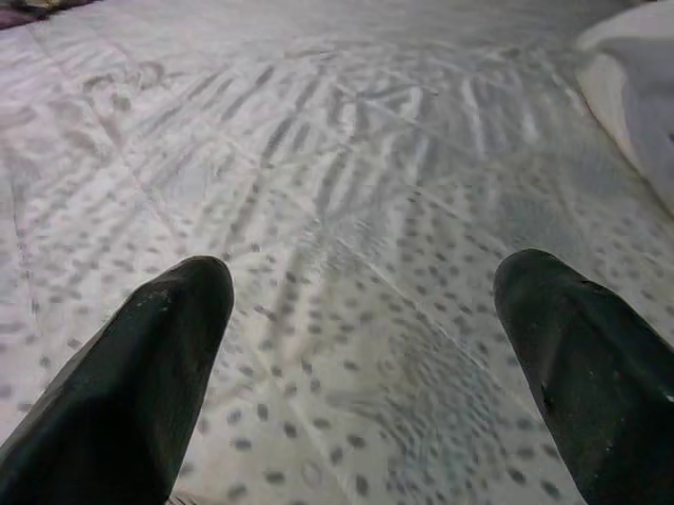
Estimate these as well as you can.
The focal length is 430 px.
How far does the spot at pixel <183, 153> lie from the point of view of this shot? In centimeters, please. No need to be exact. 43 centimetres.
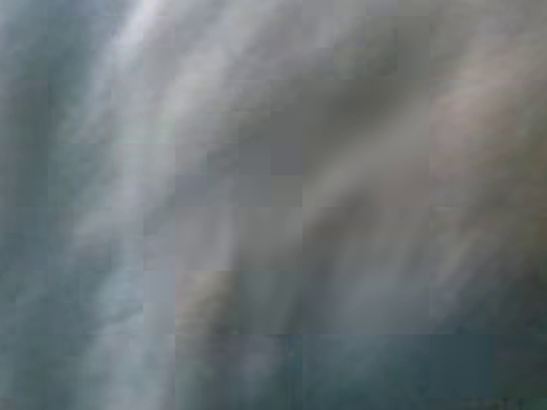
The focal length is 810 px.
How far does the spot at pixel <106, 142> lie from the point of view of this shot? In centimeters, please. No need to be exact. 6 centimetres.
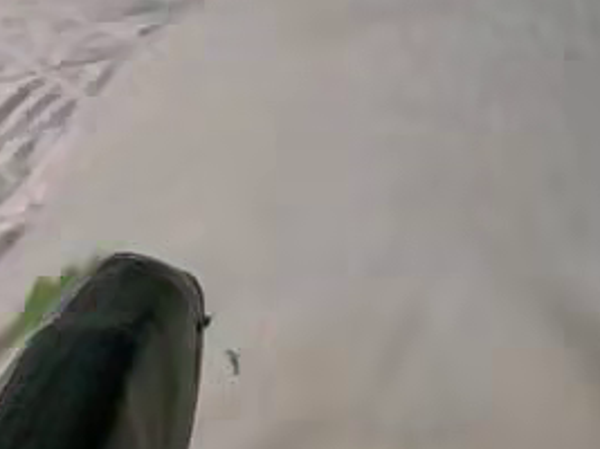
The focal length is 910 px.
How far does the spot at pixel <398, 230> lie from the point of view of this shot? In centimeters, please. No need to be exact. 19 centimetres.
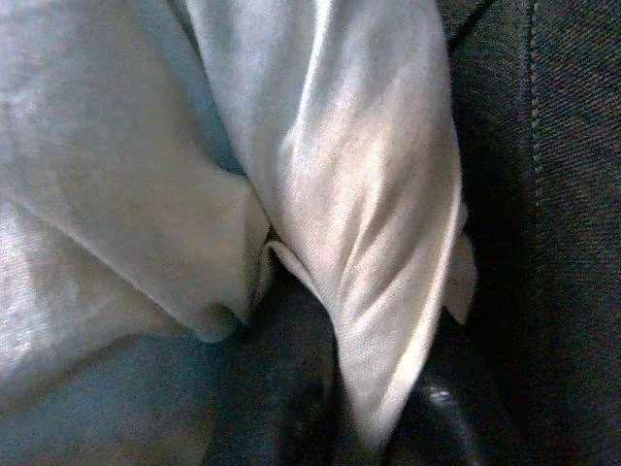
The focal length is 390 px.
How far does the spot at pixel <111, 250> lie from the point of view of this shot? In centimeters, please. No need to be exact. 6 centimetres.
